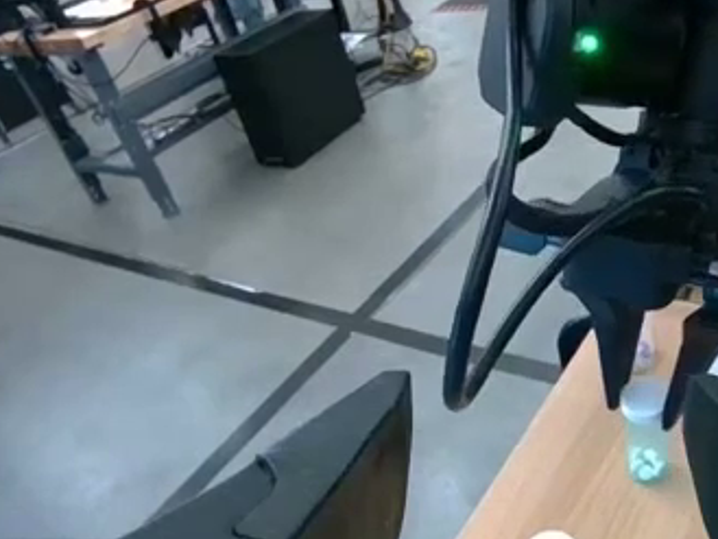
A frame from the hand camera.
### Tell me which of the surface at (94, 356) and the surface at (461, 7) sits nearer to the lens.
The surface at (94, 356).

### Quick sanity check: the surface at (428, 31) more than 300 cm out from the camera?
Yes.

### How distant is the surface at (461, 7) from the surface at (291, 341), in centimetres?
Roughly 341 cm.

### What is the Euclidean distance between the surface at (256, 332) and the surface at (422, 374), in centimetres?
Roughly 67 cm.

